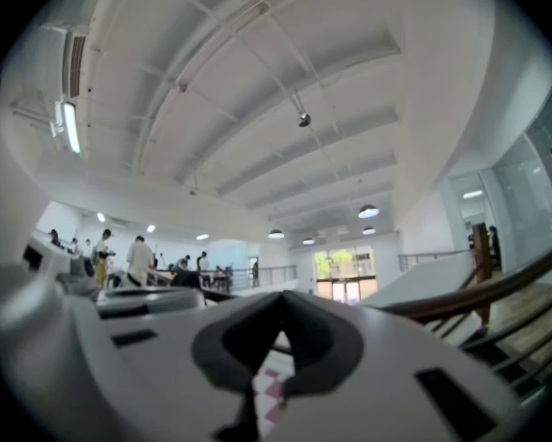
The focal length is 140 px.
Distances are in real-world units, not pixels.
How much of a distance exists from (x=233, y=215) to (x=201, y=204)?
1.344 meters

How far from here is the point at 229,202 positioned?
18.161 feet

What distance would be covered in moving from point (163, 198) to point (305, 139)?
4.588 m

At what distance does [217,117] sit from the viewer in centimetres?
233.3

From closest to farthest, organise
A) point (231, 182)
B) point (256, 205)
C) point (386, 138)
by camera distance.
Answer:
point (386, 138)
point (231, 182)
point (256, 205)

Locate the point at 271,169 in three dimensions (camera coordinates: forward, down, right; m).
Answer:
(3.926, -1.495, -0.138)

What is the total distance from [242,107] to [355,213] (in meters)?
6.163

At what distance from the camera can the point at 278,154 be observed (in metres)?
3.584

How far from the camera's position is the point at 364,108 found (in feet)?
7.063

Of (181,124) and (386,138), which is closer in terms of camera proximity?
(181,124)

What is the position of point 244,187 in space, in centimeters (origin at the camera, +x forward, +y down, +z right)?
(496.3, -119.8, -114.7)

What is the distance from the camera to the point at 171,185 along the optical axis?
12.609ft

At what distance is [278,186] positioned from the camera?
16.759 ft

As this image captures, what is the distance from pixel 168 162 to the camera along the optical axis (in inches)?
125.48

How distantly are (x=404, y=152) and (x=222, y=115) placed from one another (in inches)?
166.33

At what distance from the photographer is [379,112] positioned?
7.158 feet

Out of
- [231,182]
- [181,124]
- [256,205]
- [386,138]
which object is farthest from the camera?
[256,205]

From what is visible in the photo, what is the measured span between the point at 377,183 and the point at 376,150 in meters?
1.701

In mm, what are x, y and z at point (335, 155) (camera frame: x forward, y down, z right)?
(3544, -1813, 1624)

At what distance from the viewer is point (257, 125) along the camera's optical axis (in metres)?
2.352

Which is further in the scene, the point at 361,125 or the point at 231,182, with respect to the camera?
the point at 231,182

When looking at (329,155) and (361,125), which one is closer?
(361,125)

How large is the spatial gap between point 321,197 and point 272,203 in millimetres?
2056
